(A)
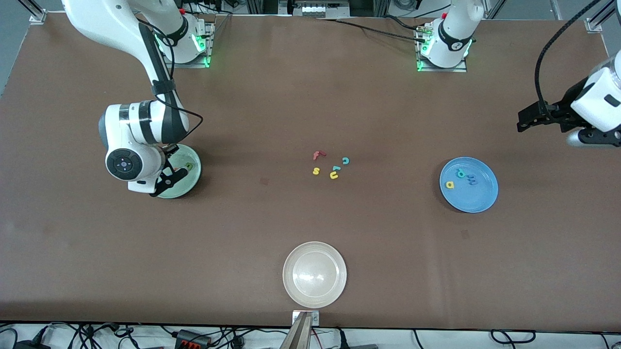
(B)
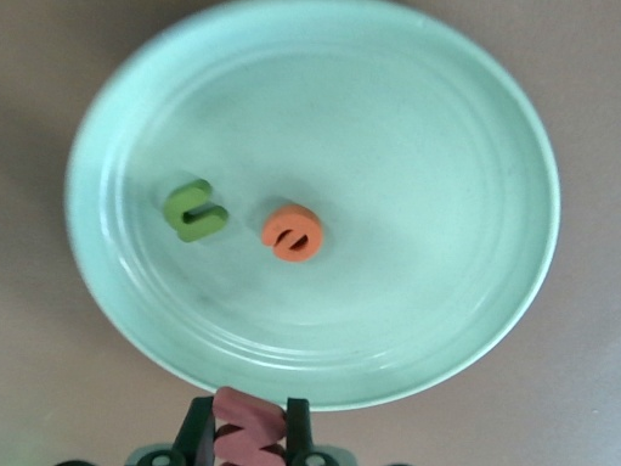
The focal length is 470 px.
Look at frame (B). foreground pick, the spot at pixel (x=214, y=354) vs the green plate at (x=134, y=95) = the green plate at (x=134, y=95)
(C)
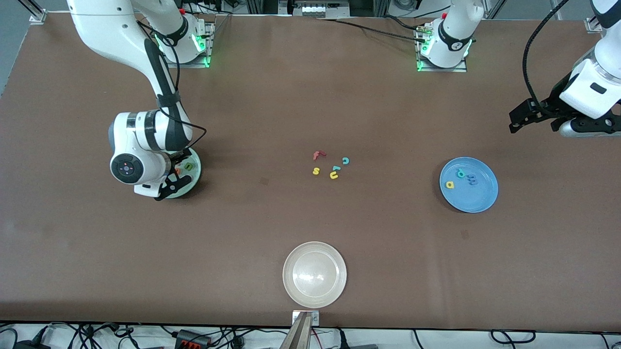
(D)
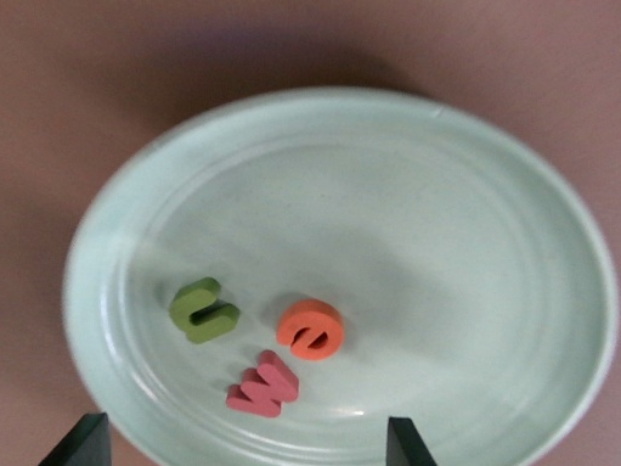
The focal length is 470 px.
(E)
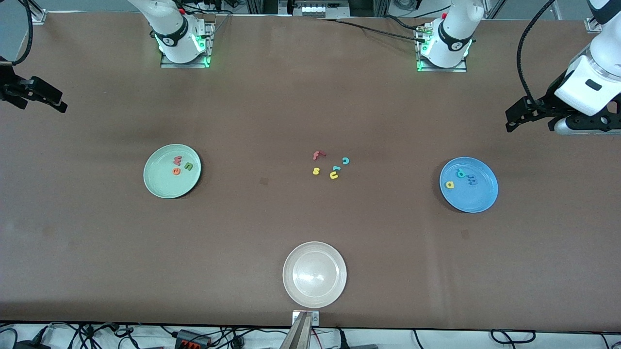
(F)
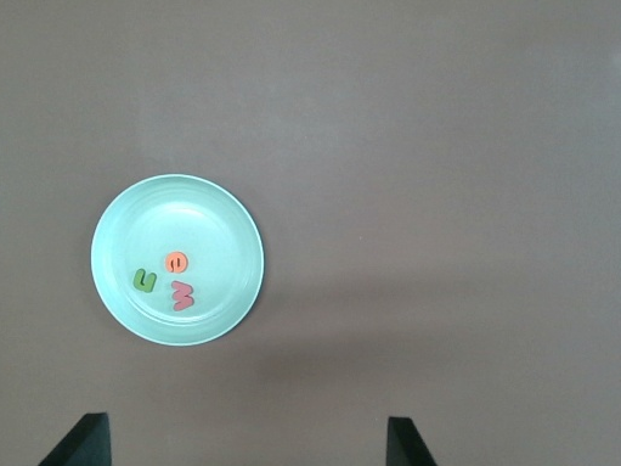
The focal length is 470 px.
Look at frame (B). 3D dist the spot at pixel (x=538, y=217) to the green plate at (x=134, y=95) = 160 mm
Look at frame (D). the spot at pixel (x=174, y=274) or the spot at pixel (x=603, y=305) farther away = the spot at pixel (x=174, y=274)
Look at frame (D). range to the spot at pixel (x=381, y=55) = 151 mm
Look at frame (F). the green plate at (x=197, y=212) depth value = 546 mm
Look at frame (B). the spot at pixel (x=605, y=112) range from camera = 190 mm
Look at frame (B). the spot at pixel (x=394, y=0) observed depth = 171 mm
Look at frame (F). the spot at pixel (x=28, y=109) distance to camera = 535 mm
